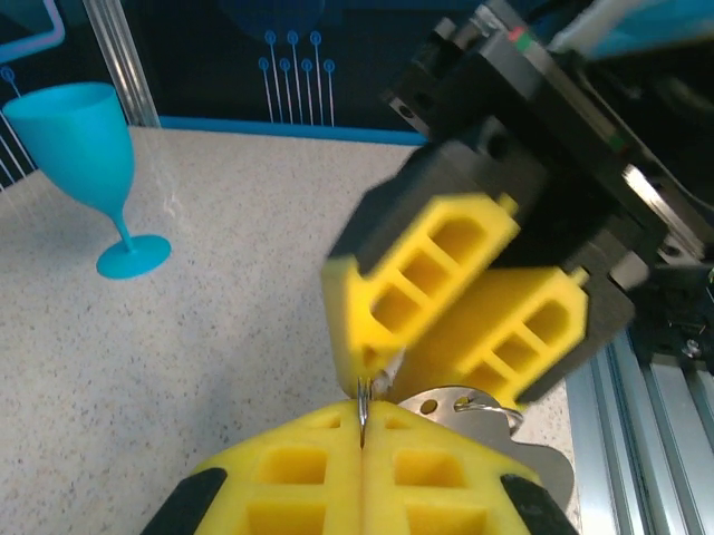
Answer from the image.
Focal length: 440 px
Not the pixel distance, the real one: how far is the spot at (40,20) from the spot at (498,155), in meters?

roughly 0.772 m

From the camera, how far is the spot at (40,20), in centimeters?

roughly 61.1 cm

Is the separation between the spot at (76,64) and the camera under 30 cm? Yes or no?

no

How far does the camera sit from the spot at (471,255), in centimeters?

roughly 10.3 cm

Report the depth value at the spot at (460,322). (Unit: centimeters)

roughly 12.7 cm

